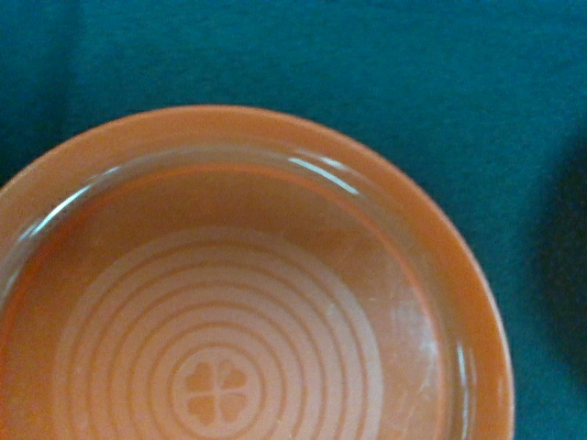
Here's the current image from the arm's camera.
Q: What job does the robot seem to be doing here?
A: Unclear; perhaps handling a dish
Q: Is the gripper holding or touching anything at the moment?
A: Nothing that can be seen
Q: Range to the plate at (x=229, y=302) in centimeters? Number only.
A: 19.0
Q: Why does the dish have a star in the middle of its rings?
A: The design in the middle of the rings is a four-leaf clover shape, not a star.
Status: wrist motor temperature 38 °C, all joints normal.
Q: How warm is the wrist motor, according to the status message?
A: The wrist motor is at 38 °C.
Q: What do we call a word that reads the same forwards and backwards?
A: A word that reads the same both ways is called a palindrome.
